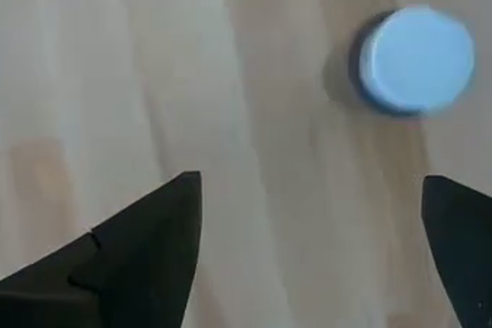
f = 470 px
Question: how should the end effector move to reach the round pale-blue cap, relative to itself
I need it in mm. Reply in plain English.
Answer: 28 mm right, 26 mm up and 24 mm forward from the fingertips.

